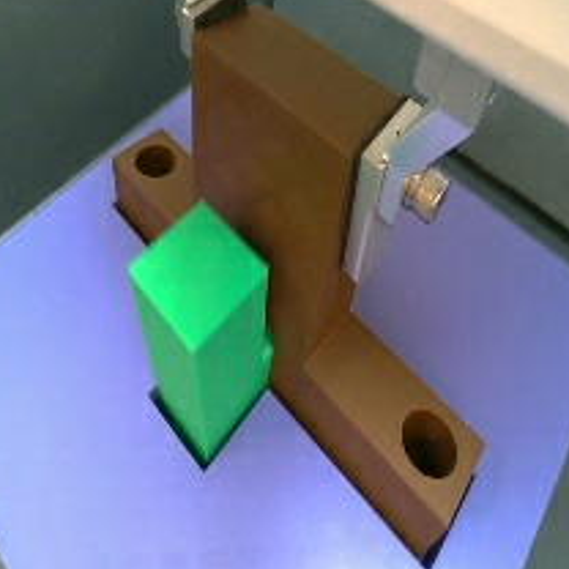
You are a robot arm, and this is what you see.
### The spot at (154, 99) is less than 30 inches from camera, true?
Yes

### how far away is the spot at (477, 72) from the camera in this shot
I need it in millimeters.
86 millimeters

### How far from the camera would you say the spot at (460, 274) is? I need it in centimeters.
20.1 centimeters

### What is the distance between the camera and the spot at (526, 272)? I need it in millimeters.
204 millimeters

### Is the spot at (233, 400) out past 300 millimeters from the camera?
No

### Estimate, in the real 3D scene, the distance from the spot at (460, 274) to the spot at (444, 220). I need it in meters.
0.025 meters

